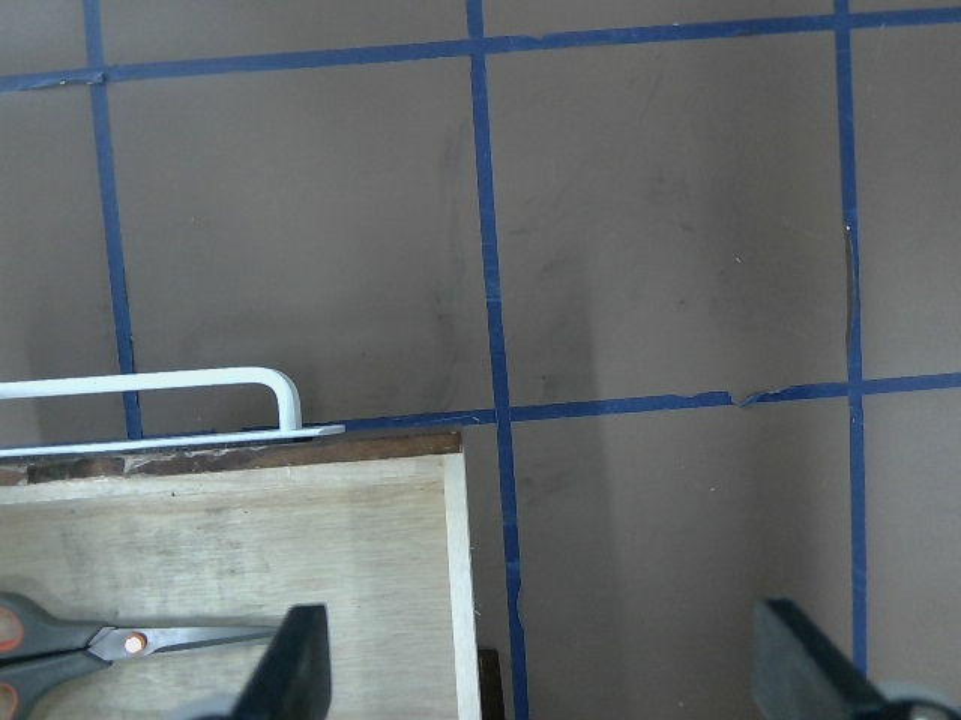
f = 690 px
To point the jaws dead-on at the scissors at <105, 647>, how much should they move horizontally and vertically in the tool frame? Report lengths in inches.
left: 8 inches and down: 4 inches
